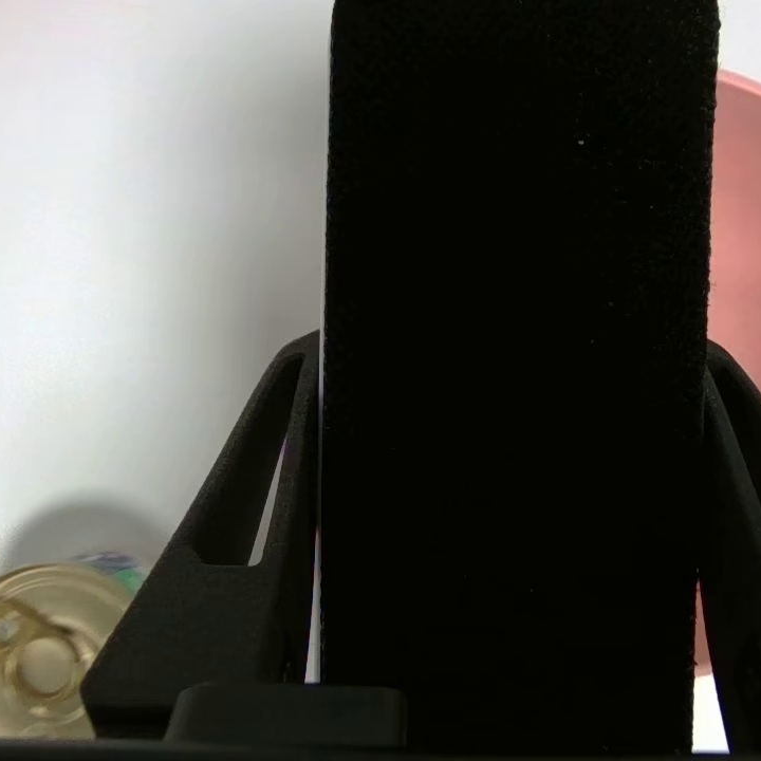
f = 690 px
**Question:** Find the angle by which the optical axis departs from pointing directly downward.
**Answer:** 7 deg

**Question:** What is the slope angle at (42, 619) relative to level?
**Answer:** 9 deg

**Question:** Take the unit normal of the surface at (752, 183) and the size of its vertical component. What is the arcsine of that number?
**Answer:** 25 deg

